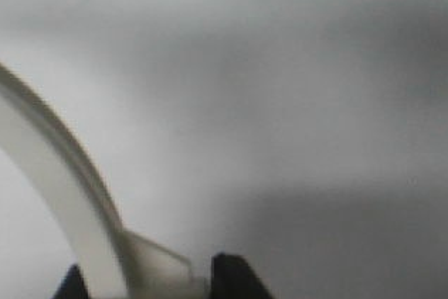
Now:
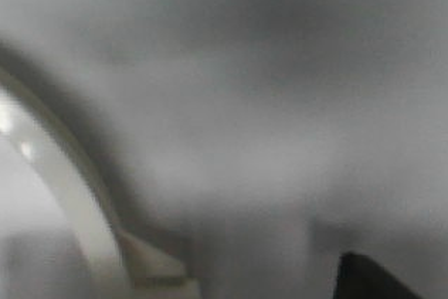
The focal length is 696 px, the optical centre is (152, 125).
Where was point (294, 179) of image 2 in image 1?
out of view
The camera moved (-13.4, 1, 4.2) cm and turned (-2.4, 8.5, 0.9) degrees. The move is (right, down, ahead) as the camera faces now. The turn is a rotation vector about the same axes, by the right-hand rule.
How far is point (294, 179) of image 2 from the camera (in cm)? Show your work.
In image 1: out of view, so can't triangulate
Depth by eye: about 13.8 cm
